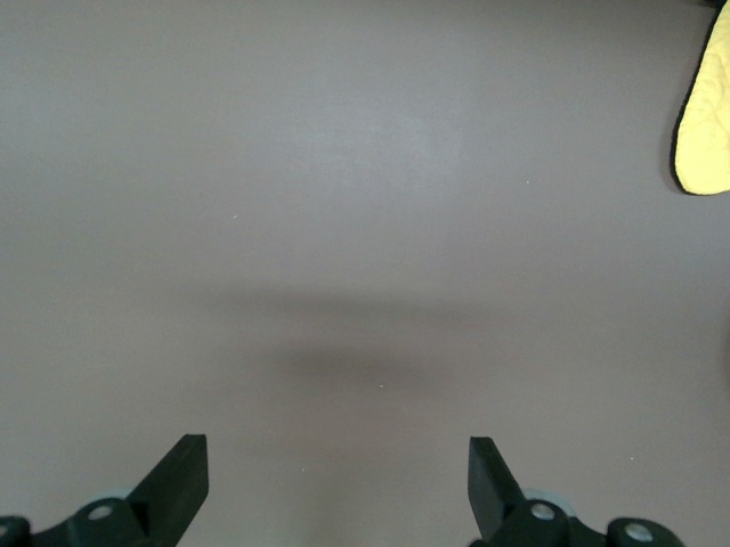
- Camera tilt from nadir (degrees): 8°
